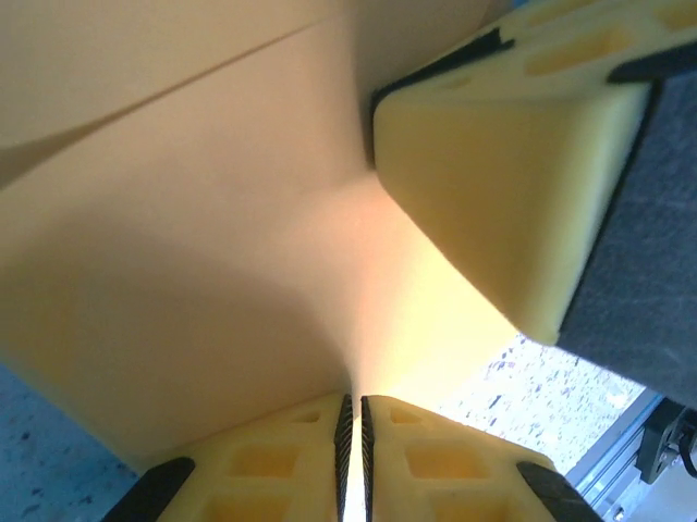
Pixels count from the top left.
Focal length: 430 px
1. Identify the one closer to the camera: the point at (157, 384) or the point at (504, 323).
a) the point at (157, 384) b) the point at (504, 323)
a) the point at (157, 384)
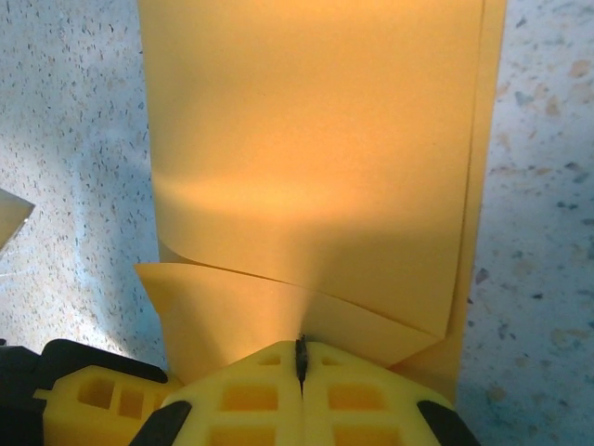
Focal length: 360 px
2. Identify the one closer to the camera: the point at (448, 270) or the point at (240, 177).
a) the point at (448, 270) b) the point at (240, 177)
a) the point at (448, 270)
